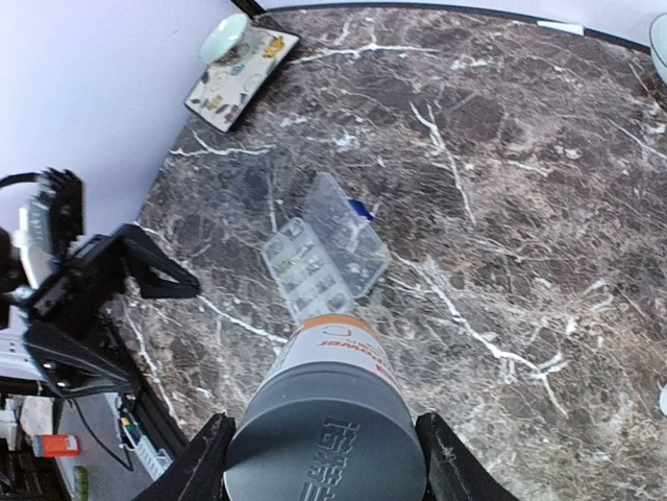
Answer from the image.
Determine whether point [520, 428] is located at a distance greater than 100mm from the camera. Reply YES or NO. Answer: YES
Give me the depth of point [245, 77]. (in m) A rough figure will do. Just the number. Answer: 0.56
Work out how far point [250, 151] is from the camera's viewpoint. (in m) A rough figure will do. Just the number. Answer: 0.51
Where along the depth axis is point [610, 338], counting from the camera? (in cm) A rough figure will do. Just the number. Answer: 23
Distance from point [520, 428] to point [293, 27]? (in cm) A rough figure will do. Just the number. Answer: 67
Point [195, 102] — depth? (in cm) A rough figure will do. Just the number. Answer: 62
